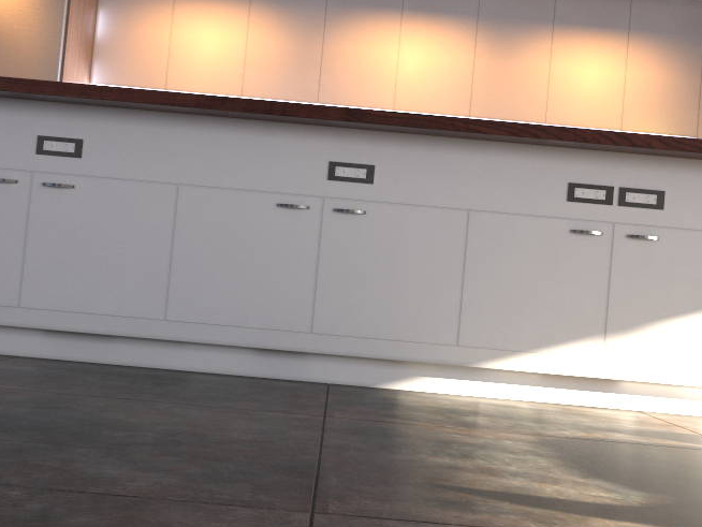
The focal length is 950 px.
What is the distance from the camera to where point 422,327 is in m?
3.35

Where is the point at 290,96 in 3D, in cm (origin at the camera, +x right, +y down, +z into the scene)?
(-39, -107, 606)

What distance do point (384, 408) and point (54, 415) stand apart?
3.38 feet

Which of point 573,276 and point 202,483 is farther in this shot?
point 573,276

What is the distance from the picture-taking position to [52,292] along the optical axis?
3341 mm

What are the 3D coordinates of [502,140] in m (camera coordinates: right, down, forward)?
(0.53, -0.43, 3.35)

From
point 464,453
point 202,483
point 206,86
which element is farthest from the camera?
point 206,86

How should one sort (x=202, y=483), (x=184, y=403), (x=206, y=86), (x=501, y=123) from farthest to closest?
(x=206, y=86)
(x=501, y=123)
(x=184, y=403)
(x=202, y=483)

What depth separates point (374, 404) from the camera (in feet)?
9.28

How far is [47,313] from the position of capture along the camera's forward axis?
3.34 metres

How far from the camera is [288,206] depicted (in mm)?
3346

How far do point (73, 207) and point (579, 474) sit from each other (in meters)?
2.16

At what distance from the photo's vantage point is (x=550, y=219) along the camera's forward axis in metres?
3.37

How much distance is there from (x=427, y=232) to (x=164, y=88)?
10.6ft

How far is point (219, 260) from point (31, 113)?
2.78 feet

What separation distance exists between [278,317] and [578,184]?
116cm

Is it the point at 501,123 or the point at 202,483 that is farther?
the point at 501,123

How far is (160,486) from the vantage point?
55.0 inches

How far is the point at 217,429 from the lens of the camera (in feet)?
6.63

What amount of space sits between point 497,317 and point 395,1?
3.32 metres

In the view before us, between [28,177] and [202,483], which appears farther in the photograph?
[28,177]

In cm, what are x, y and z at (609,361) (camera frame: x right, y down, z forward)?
(91, 34, 336)

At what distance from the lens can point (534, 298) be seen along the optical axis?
3.36 meters
